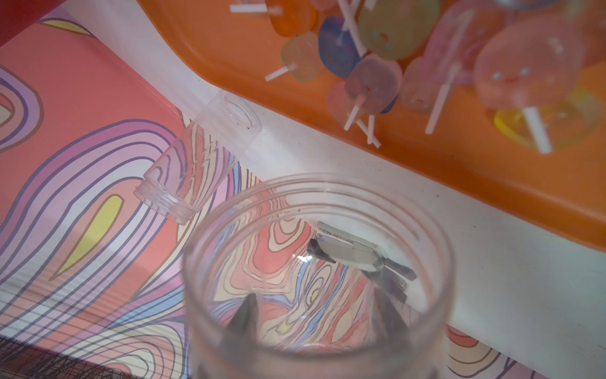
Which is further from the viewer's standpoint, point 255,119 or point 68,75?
point 68,75

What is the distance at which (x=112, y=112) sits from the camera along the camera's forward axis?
0.36m

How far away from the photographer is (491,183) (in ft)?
0.35

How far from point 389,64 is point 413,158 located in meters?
0.06

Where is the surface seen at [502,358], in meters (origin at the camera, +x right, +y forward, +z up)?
(0.435, 0.464, -0.354)

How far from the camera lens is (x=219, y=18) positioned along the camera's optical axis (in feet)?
0.43

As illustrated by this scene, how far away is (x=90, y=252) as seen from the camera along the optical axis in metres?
0.36

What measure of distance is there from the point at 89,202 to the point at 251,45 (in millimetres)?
409

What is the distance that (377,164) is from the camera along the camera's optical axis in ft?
0.53

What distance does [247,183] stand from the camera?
1.566 ft

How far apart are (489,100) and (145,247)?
501 mm

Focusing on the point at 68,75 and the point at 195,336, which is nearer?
the point at 195,336

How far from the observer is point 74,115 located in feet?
1.11

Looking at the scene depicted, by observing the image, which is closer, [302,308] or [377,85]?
[377,85]

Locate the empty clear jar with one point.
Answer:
(315, 229)

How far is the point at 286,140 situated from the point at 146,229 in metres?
0.35

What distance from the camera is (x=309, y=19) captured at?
93 millimetres

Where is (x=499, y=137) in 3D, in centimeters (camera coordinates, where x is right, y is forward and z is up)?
(8.2, 8.8, 1.9)
